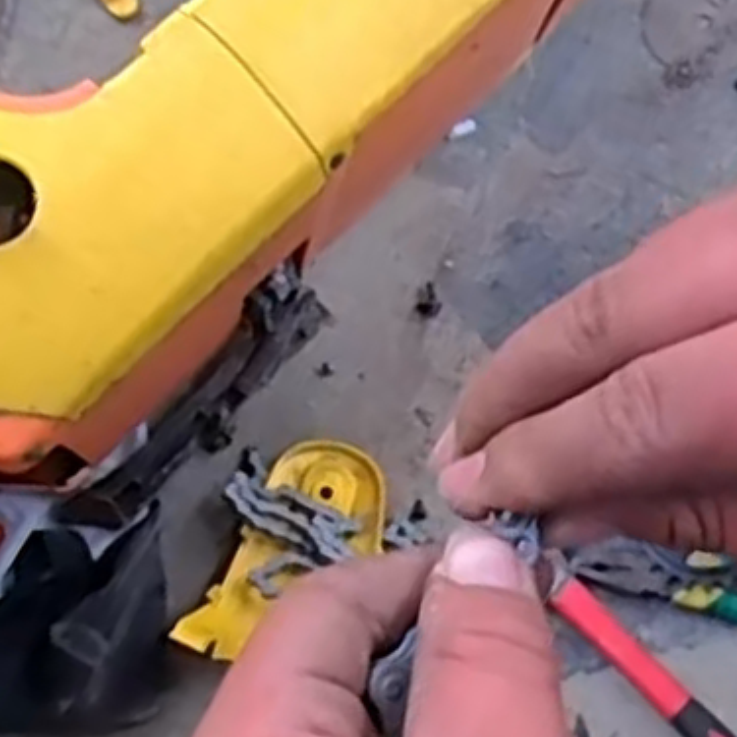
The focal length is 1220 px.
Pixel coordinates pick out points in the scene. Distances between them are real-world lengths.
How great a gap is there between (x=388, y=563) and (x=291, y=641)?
2.7 centimetres

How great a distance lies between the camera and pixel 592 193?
83.6cm

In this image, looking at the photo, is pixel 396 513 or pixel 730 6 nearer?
pixel 396 513

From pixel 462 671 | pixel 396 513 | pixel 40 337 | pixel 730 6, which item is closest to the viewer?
pixel 462 671

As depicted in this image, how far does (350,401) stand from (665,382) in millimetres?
605

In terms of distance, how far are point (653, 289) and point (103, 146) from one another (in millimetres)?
411

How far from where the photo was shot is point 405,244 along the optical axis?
827 millimetres

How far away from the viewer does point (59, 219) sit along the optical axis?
22.55 inches

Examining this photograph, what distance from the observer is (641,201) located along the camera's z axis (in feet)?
2.735

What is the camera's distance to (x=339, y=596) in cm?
22.3

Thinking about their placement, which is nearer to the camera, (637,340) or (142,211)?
(637,340)

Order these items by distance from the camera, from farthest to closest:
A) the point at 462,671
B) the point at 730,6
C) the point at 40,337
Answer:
the point at 730,6 > the point at 40,337 > the point at 462,671

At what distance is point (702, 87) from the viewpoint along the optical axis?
0.851 metres

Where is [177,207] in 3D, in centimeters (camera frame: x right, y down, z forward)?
(-8.9, -7.5, 58.4)

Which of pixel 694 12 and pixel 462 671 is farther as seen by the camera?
pixel 694 12

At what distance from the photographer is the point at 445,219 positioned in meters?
0.835

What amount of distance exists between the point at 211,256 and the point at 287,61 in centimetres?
9.9

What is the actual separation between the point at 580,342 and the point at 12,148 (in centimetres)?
41.3

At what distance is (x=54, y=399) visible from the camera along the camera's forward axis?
579mm

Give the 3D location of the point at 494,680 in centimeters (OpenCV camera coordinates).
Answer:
(2.1, 5.1, 19.7)

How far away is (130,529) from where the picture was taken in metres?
0.764

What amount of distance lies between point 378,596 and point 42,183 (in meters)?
0.395

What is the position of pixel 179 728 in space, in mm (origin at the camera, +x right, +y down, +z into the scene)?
(-115, 220, 747)
